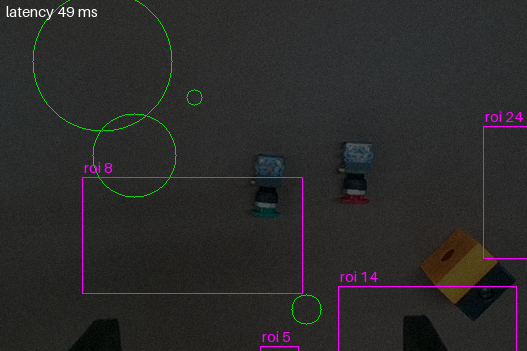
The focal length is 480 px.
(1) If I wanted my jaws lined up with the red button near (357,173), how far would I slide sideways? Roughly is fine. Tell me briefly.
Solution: For the red button near (357,173): 9cm to the right.
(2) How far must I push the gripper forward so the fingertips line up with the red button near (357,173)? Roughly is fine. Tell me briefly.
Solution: Around 43cm to go.
